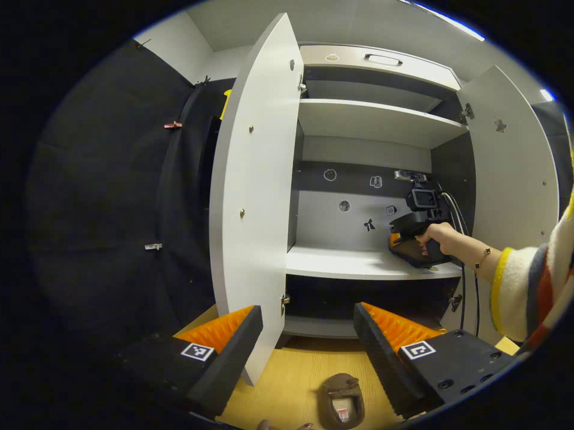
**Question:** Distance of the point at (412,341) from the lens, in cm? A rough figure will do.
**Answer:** 7 centimeters.

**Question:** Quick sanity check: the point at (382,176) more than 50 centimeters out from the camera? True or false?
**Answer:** True.

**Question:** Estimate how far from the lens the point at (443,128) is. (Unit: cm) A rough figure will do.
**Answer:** 36 centimeters.

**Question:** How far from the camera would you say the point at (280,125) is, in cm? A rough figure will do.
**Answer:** 29 centimeters.

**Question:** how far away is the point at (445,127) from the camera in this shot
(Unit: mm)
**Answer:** 343 millimeters.

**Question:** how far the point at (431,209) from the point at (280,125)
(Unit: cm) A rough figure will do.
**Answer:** 35 centimeters.

